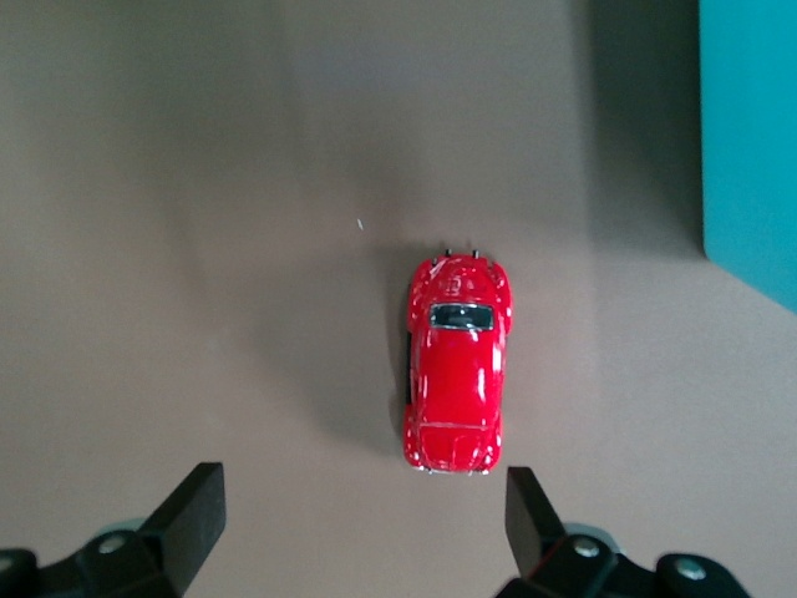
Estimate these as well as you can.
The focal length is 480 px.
Along the direction of approach, how far does the red beetle toy seen at (456, 361) lie ahead of the tips?
=> 0.039 m
What lateral offset do the fingertips have to make up to be aligned with the red beetle toy seen at (456, 361)?
=> 0.034 m right
If I'm the end effector, what's the offset to the box seen at (751, 137) from my fingertips?
=> 0.127 m right / 0.114 m up / 0.006 m forward
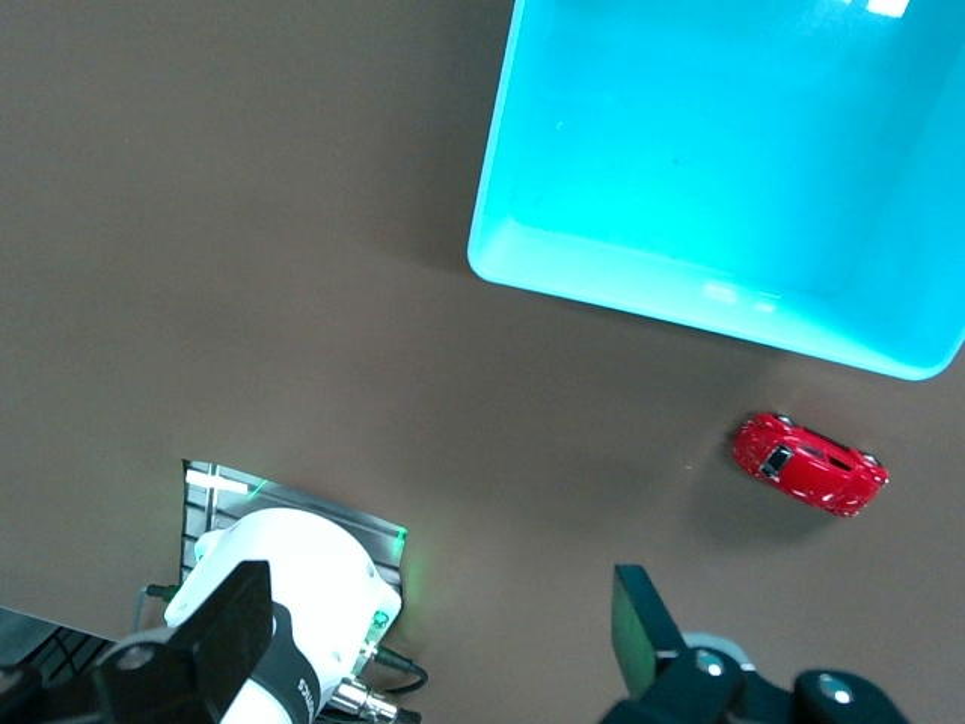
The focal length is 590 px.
Along the direction of approach, how far does the box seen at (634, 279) lie ahead of the tips?
=> 0.176 m
What lateral offset do the fingertips have to make up to be aligned with the box?
=> 0.096 m right
